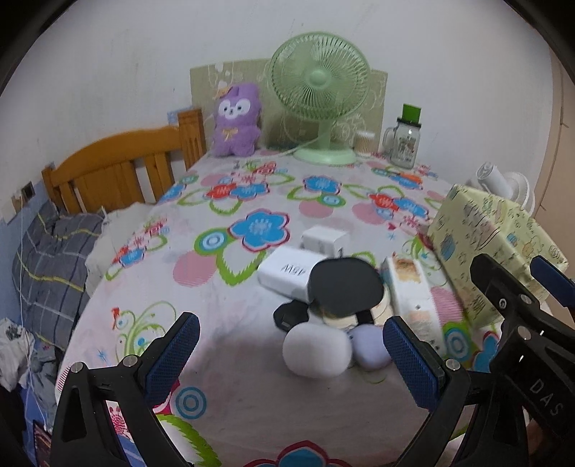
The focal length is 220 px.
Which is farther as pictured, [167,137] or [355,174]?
[167,137]

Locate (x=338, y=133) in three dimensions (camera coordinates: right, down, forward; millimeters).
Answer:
(152, -368, 607)

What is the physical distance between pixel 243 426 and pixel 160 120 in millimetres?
801

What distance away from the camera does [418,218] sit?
1.097 ft

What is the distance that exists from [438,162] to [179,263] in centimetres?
87.1

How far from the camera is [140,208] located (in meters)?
0.47

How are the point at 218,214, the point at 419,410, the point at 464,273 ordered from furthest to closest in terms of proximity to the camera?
the point at 218,214 → the point at 464,273 → the point at 419,410

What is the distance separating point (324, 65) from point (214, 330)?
47.7 cm

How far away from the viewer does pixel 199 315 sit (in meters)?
0.20

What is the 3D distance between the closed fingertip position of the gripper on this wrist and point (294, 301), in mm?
76

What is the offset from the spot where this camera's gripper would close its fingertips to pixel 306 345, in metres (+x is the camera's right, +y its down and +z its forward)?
(0.012, 0.037, 0.026)

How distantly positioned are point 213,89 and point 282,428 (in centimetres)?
75.3

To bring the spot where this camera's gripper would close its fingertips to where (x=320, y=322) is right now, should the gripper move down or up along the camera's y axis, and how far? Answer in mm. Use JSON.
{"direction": "down", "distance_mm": 30}

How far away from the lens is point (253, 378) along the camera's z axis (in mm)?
153

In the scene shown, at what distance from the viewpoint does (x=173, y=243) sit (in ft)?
0.90

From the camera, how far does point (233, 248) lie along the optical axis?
0.27m

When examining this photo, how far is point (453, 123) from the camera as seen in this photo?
0.53m

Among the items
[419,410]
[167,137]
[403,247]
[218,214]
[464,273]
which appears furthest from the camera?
[167,137]

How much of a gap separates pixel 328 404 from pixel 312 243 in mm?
155

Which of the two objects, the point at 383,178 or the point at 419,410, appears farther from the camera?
the point at 383,178

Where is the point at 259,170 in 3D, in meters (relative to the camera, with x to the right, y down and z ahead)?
(-0.069, -0.181, 0.469)

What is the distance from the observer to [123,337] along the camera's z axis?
164mm

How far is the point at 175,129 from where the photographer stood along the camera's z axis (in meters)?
0.54

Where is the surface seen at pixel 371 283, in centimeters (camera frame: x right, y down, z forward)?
(7.5, 3.0, 19.1)

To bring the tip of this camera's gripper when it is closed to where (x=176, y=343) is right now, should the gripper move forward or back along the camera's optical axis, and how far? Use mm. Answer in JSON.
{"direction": "back", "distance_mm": 49}

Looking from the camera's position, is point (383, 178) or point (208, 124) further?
point (208, 124)

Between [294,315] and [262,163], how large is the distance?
1.382 ft
